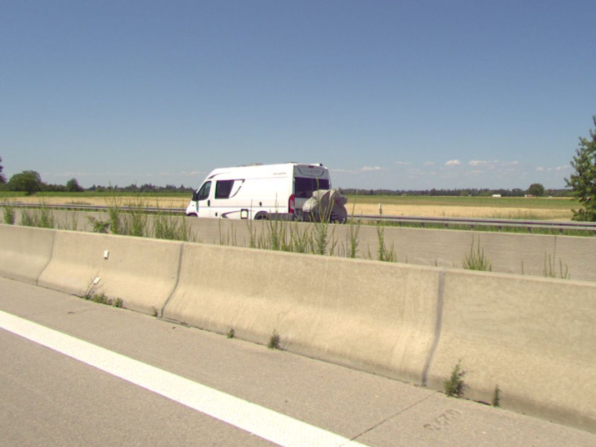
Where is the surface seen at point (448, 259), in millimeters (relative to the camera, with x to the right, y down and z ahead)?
(1819, 428, 6580)

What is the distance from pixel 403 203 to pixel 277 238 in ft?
28.0

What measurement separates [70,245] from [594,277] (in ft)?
23.3

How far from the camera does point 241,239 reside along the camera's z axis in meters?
9.09

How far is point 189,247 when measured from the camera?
363 inches

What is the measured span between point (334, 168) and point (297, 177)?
1558mm

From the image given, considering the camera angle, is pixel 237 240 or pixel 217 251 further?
pixel 217 251

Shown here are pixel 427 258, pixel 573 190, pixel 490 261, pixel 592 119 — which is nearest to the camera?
pixel 490 261

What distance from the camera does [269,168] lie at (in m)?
18.8

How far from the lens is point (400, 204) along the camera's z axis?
647 inches

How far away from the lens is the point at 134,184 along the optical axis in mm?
10150

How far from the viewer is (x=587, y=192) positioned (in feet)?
81.7

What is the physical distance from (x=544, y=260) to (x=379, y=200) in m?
10.3

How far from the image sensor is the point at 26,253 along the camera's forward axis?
9.79 meters

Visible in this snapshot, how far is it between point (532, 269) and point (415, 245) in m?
1.53

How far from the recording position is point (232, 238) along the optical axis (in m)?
9.51

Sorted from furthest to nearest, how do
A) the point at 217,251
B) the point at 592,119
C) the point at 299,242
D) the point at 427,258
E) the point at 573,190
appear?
the point at 573,190
the point at 592,119
the point at 217,251
the point at 299,242
the point at 427,258

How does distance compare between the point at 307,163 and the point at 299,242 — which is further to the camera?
the point at 307,163

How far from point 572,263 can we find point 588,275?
7.6 inches

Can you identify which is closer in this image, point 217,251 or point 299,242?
point 299,242

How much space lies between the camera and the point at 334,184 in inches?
651

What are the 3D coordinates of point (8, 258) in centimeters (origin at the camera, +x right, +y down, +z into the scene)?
(-498, 56, 1027)

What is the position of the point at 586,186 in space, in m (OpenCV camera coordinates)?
(13.33, -1.62, 24.40)
